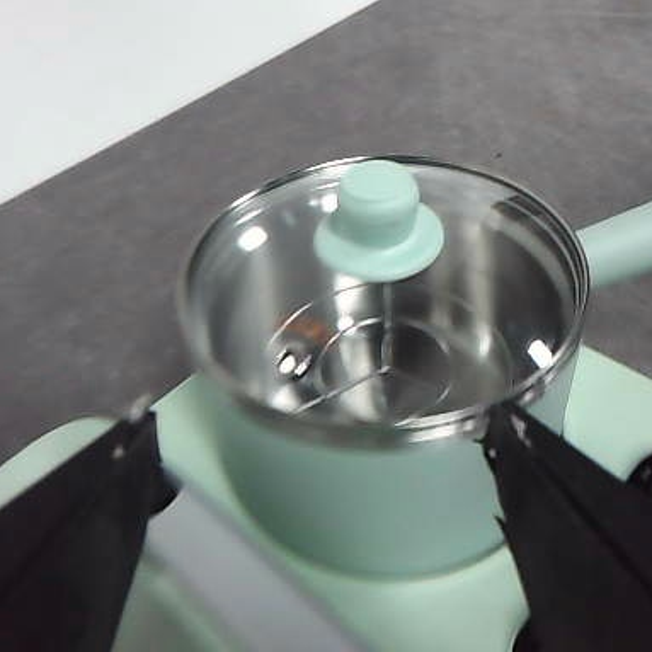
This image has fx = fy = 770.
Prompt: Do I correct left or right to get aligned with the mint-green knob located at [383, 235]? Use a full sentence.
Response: The lateral correction needed for the mint-green knob located at [383, 235] is to the right.

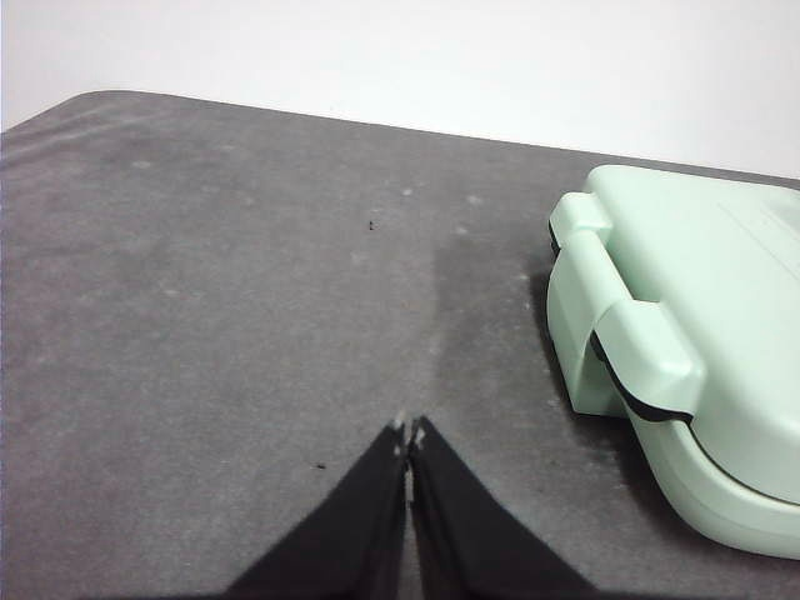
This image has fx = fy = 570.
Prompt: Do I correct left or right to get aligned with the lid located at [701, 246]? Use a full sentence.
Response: The lateral correction needed for the lid located at [701, 246] is to the right.

